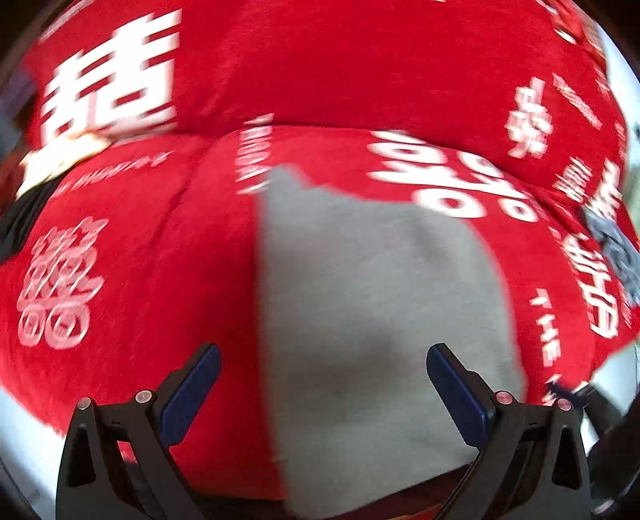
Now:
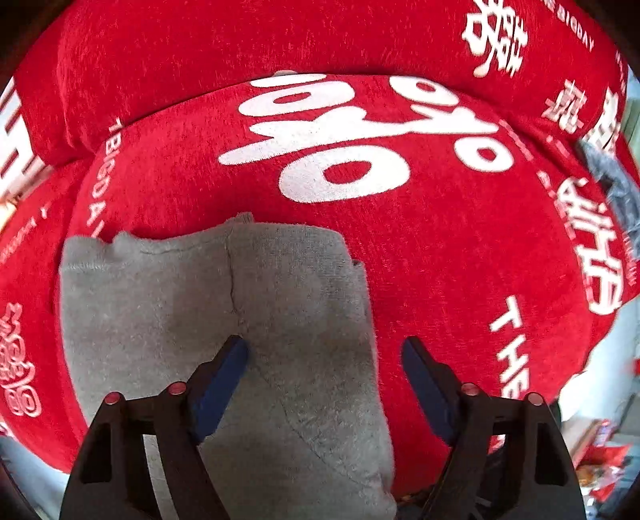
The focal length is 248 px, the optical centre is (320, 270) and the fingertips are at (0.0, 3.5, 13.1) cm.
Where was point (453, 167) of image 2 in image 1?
[503, 214]
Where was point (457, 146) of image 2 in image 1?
[503, 202]
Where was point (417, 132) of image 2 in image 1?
[481, 190]
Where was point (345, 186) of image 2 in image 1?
[451, 211]
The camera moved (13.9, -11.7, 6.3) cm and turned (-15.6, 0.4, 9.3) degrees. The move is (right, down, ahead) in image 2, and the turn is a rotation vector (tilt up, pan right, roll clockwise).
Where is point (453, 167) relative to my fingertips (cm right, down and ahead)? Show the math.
Match in image 1: (503, 214)
Lens distortion: too large to triangulate
Estimated depth ≈ 22.3 cm
Right of the camera ≈ 14.5 cm
Down from the camera ≈ -11.2 cm
From the fingertips = (right, down, depth) − fingertips = (14.5, -11.2, 22.3) − (0.0, 3.5, 13.1) = (14.5, -14.7, 9.2) cm
If I closed now, would that point be between the fingertips? no
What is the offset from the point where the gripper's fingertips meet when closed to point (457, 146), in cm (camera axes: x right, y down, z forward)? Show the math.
Match in image 1: (503, 202)
Lens distortion: too large to triangulate
Estimated depth ≈ 23.6 cm
Right of the camera ≈ 16.5 cm
Down from the camera ≈ -14.9 cm
From the fingertips = (right, down, depth) − fingertips = (16.5, -14.9, 23.6) − (0.0, 3.5, 13.1) = (16.5, -18.4, 10.5) cm
If I closed now, would that point be between the fingertips? no
